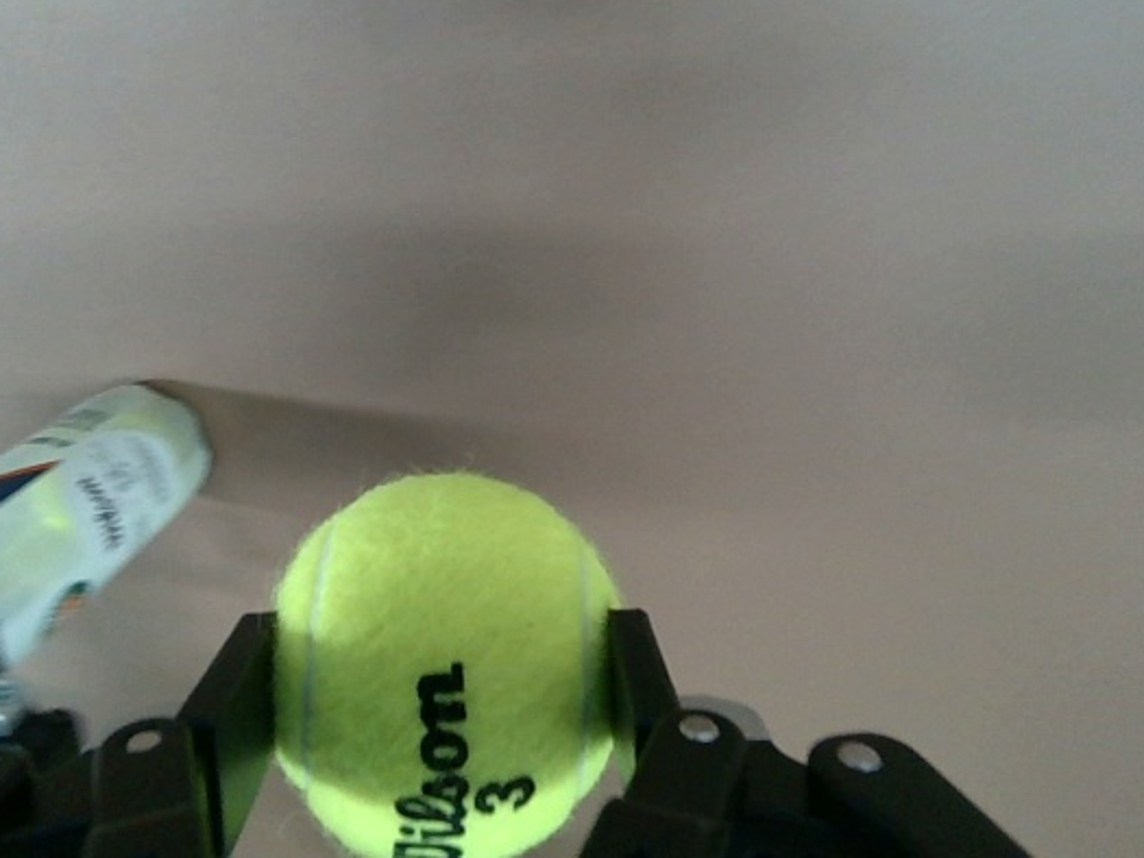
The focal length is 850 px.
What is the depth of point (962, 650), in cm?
37.1
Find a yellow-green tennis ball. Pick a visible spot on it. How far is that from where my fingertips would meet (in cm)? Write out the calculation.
Where the fingertips would meet: pixel (444, 645), depth ≈ 16.4 cm
Yellow-green tennis ball: pixel (443, 689), depth ≈ 12.6 cm
Forward = object depth - fingertip depth = 12.6 - 16.4 = -3.8 cm
Right of the fingertips ≈ 0.2 cm
Down from the fingertips ≈ -0.7 cm
Distance = √(forward² + right² + down²) = √((-3.8)² + 0.2² + (-0.7)²) = 3.9 cm
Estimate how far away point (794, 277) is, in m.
0.316
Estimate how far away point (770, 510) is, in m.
0.367
